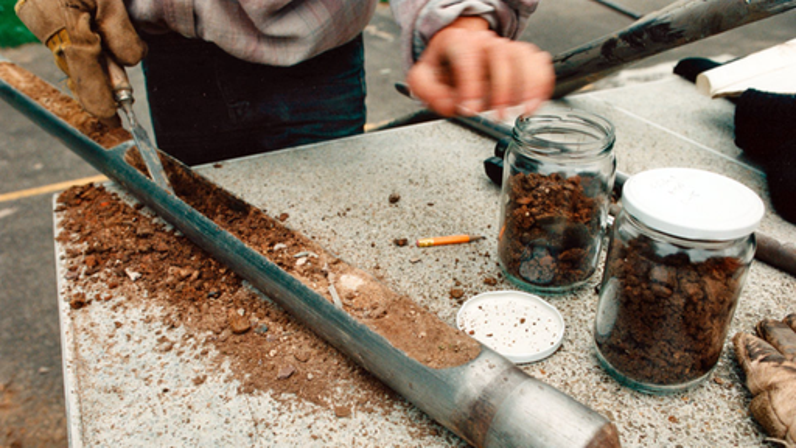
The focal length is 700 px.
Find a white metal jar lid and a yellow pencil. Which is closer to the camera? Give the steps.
White metal jar lid: at (692, 204), depth: about 39.5 cm
Yellow pencil: at (446, 240), depth: about 60.2 cm
Compare the depths: 39.5 < 60.2
Answer: white metal jar lid
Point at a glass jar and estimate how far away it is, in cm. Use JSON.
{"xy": [673, 277], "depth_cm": 41.0}
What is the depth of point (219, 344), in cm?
50.3
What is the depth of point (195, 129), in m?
0.782
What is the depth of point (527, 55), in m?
0.482
